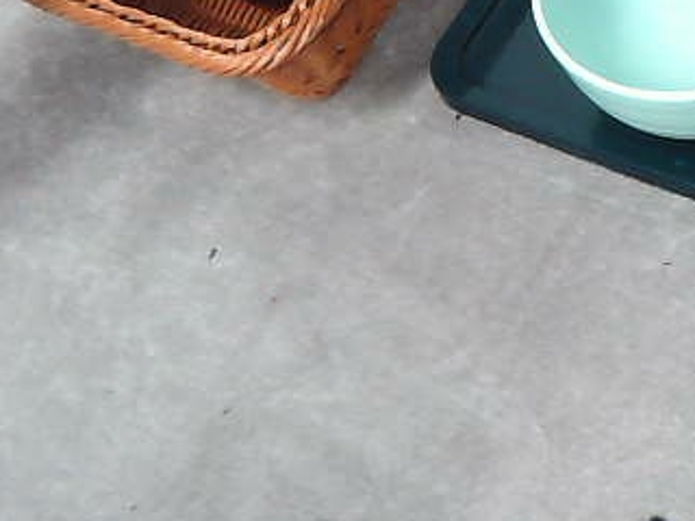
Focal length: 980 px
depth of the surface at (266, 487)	37.0 cm
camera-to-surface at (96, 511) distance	39.9 cm
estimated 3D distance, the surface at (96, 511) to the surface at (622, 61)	27.0 cm
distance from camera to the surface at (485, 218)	38.9 cm
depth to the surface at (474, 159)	40.6 cm
